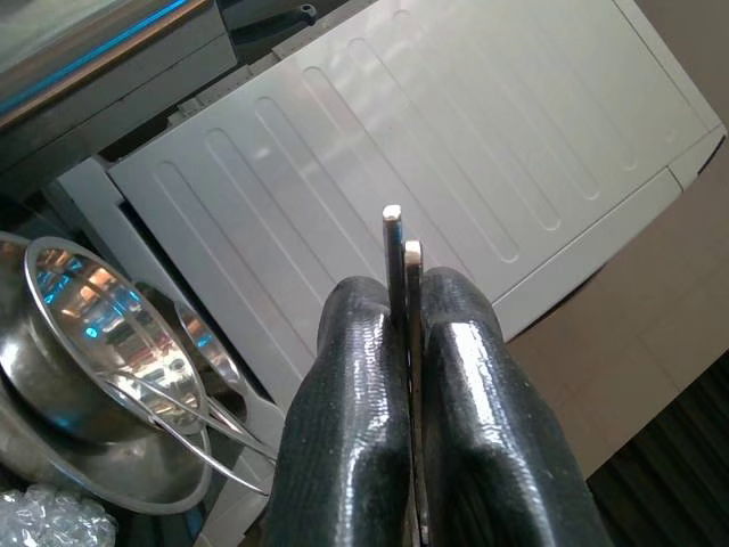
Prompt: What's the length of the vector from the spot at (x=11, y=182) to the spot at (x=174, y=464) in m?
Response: Estimated: 0.252 meters.

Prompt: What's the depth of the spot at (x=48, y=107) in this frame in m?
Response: Somewhere near 0.323 meters.

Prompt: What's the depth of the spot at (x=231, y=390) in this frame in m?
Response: Roughly 0.487 meters.

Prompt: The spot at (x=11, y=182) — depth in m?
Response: The camera is 0.349 meters from the spot at (x=11, y=182).

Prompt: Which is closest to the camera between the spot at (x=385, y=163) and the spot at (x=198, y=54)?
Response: The spot at (x=198, y=54) is closest.

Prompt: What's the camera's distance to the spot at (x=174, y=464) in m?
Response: The camera is 0.272 meters from the spot at (x=174, y=464).

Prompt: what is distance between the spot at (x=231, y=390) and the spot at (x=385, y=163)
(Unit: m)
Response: About 0.340 meters apart.

